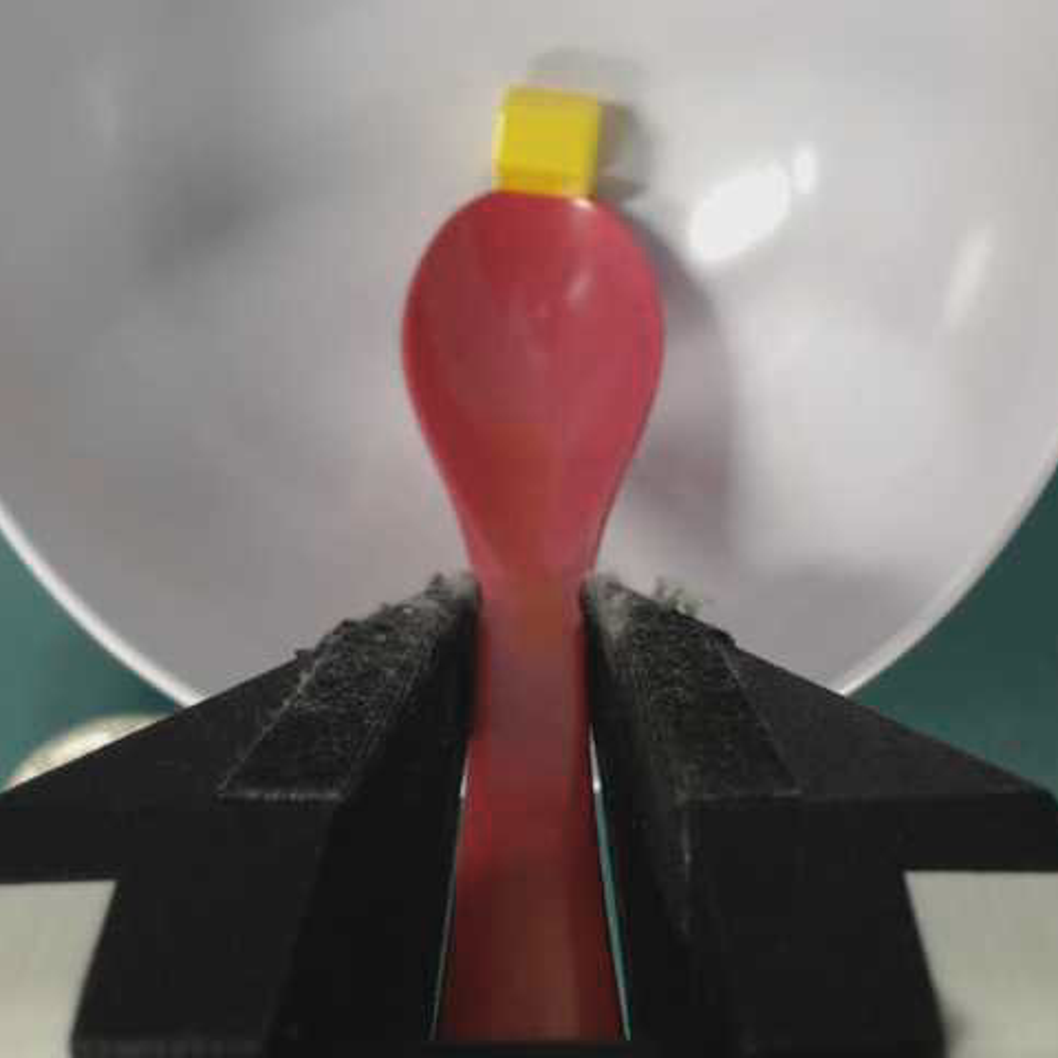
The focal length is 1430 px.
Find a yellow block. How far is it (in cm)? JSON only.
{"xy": [547, 137], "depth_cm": 20.8}
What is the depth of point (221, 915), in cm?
7.9
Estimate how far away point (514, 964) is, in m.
0.138
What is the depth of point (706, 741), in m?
0.101
